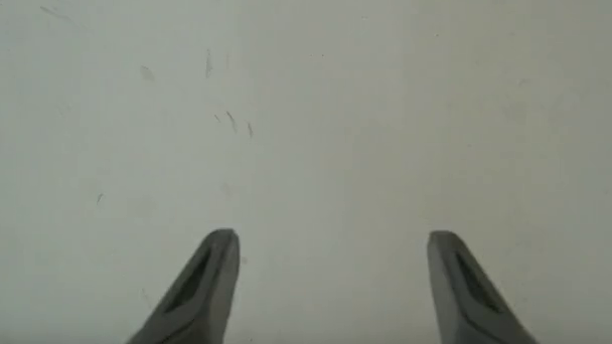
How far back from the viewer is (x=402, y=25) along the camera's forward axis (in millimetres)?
453

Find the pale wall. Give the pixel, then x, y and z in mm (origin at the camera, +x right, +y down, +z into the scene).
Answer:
(338, 22), at (29, -137, 459)

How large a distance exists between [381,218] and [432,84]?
14.6cm

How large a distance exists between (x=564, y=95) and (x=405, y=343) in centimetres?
31.9

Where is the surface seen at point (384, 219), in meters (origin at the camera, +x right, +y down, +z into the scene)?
(0.081, 0.050, 0.517)

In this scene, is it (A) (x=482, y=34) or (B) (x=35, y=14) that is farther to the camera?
(B) (x=35, y=14)

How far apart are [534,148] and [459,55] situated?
0.12 m

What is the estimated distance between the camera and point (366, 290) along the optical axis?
549 mm

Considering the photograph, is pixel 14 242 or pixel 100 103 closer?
pixel 100 103

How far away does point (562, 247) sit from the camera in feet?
1.65

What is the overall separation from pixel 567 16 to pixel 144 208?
0.46 metres

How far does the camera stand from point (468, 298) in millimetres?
86

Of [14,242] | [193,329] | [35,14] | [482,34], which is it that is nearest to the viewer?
[193,329]

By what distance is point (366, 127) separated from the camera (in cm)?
48.7

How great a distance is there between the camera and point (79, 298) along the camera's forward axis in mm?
606

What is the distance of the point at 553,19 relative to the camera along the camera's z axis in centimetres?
43.4

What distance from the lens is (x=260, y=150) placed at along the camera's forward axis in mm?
511

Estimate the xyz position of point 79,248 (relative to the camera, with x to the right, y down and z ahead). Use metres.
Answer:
(-0.259, 0.088, 0.581)
